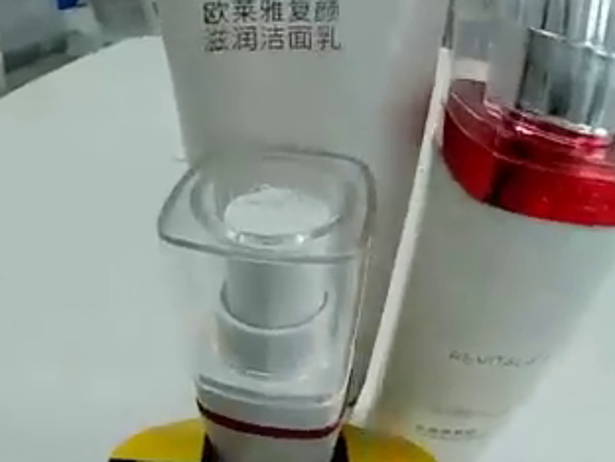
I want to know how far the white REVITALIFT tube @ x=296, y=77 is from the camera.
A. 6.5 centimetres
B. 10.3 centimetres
A.
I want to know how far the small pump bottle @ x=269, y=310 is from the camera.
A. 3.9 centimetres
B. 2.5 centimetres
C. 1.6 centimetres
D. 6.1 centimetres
D.
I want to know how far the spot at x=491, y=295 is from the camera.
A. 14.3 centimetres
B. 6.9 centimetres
B.
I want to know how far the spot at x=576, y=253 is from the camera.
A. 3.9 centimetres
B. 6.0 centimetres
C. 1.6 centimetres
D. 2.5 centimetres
B.
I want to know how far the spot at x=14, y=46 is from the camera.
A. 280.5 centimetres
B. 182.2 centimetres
B.
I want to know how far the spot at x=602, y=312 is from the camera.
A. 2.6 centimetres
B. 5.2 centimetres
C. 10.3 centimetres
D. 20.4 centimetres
D.
